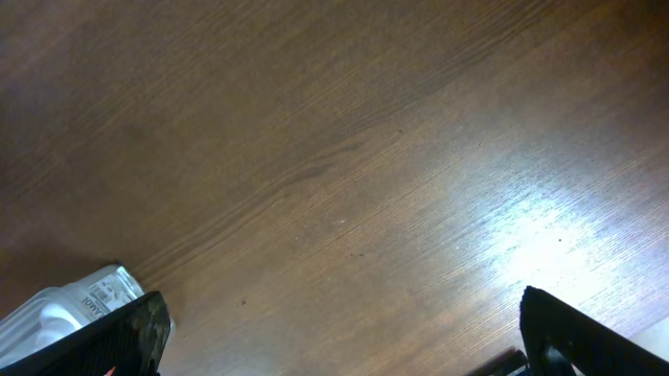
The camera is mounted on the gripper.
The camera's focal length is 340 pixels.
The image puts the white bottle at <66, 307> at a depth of 30.3 centimetres.
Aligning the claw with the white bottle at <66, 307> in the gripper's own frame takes 24.1 centimetres to the left and 15.4 centimetres down.
